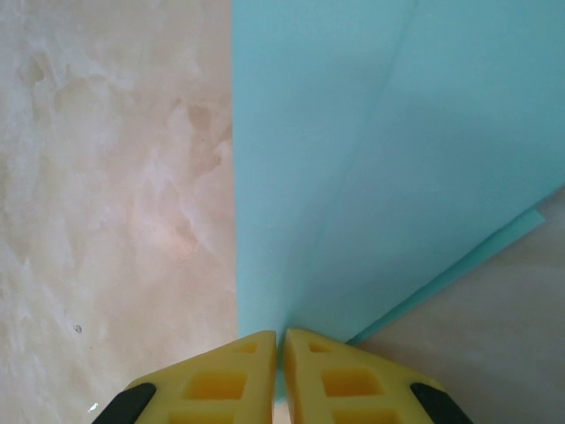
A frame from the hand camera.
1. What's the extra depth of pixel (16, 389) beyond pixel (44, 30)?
1.0 in.
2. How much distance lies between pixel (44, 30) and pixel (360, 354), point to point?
6.8 in.
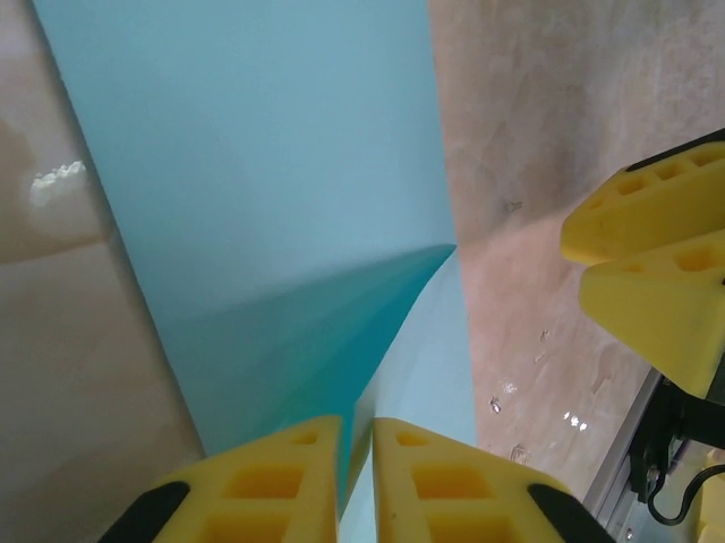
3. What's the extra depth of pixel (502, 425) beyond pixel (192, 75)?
4.2 in.
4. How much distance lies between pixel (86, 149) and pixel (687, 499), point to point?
18.4 in.
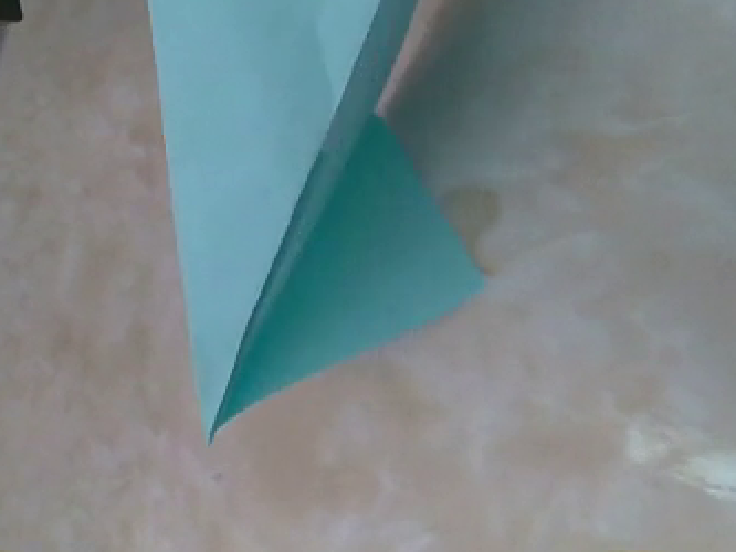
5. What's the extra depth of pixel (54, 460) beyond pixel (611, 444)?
7.9 in.
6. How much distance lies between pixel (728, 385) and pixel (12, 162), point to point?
19.6 in.
